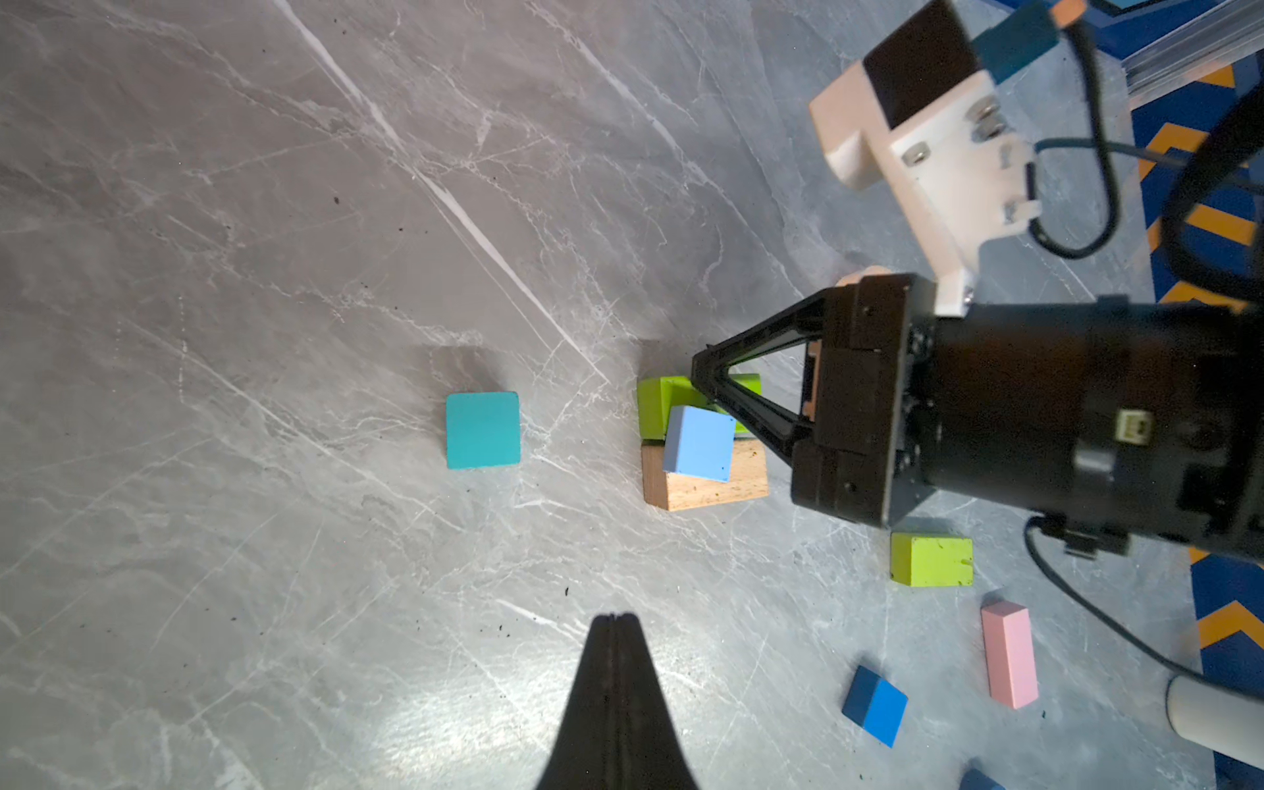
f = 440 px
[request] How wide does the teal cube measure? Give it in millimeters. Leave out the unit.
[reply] 30
